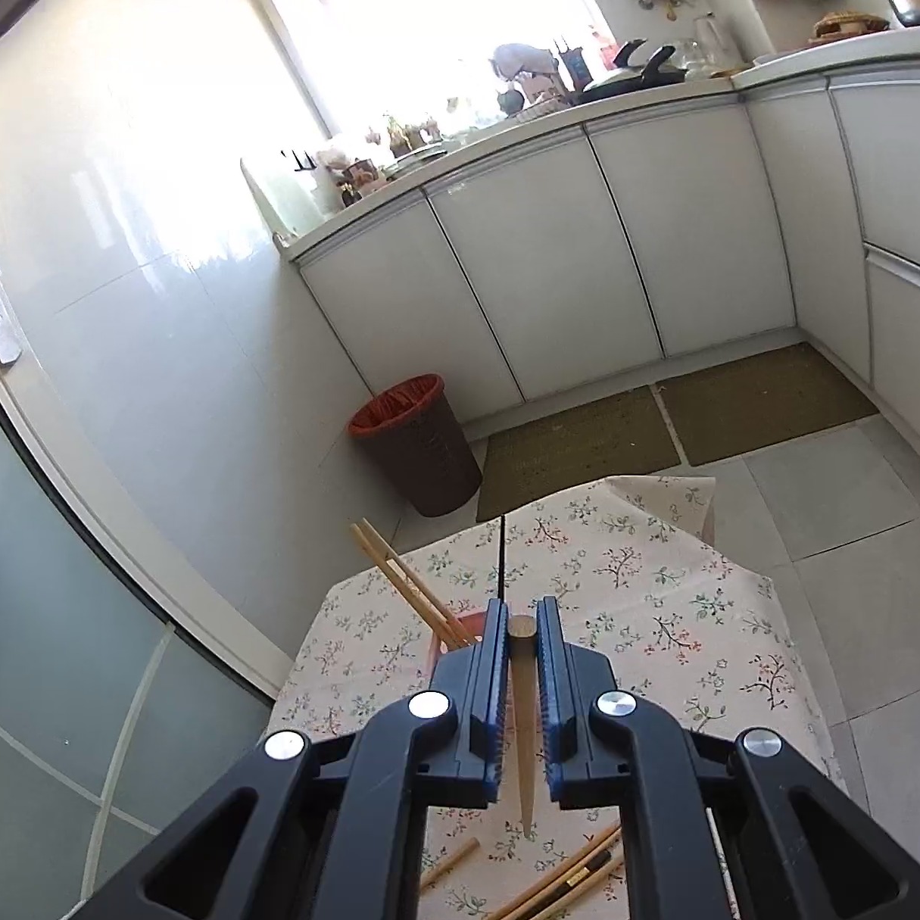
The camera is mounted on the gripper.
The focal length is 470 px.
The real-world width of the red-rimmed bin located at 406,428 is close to 22.7 cm.
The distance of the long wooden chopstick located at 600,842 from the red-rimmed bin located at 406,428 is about 90.4 cm.
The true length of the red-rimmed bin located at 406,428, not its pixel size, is 36.5 cm.
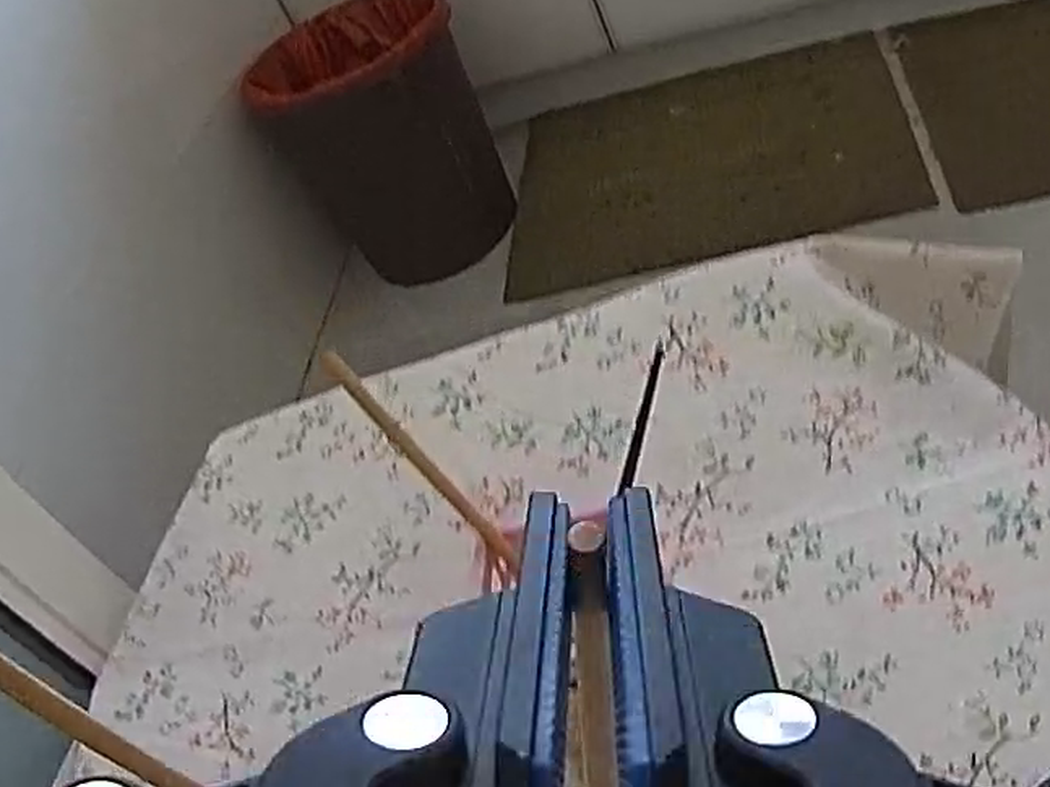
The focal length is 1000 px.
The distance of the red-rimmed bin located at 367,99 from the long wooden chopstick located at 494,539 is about 69.6 cm.
